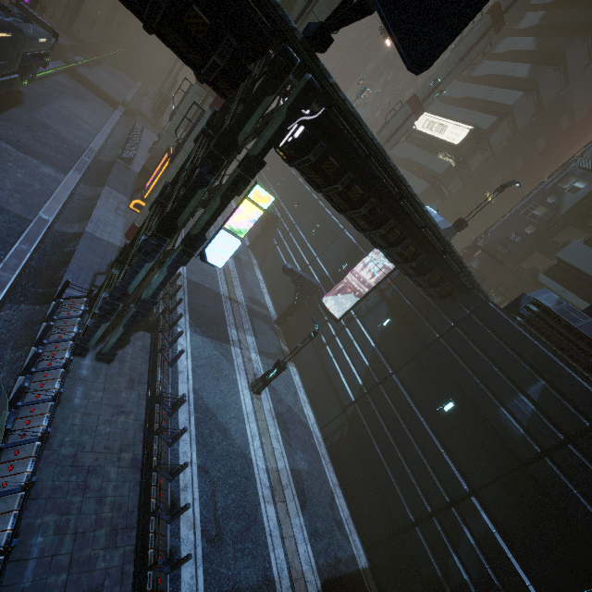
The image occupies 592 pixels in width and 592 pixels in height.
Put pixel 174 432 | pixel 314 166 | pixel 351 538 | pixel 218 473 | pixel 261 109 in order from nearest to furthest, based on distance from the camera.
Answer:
pixel 261 109 < pixel 314 166 < pixel 174 432 < pixel 218 473 < pixel 351 538

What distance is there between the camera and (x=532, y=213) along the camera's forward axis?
25203 millimetres

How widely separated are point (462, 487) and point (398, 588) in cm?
524

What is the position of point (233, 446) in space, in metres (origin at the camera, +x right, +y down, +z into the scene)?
(-2.75, 6.61, 13.02)

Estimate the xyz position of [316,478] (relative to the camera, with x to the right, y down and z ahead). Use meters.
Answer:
(1.07, 9.37, 15.19)

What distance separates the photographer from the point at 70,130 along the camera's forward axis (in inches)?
1009

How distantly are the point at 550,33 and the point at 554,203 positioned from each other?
2382 cm

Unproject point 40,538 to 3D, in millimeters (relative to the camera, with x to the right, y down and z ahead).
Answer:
(-6214, 5899, 7191)

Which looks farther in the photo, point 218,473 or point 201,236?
point 218,473

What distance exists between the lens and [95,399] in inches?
408

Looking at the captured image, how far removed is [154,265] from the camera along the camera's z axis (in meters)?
12.1

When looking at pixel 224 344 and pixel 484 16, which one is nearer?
pixel 224 344

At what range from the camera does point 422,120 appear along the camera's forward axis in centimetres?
3859

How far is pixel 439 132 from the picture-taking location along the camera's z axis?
36.0m

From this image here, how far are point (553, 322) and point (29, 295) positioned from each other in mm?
22155

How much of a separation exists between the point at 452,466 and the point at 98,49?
82.0 meters

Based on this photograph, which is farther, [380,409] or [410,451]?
[380,409]

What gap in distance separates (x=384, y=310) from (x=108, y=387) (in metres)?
14.8

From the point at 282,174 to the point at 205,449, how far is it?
32.0 m

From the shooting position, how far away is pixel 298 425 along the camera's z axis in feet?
56.4

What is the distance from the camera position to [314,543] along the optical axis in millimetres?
12430

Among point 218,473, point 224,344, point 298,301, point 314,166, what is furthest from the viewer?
point 298,301

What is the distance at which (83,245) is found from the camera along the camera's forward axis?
50.2 feet
